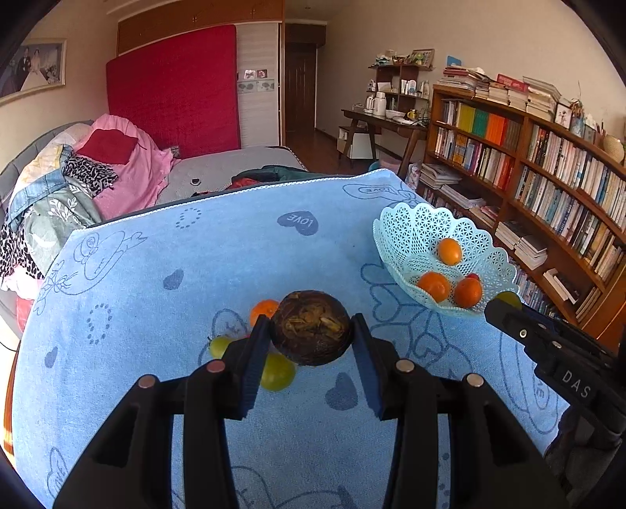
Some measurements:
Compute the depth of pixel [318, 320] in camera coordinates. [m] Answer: 0.11 meters
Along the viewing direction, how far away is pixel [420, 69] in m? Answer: 1.55 meters
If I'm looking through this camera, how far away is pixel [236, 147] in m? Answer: 2.67 meters
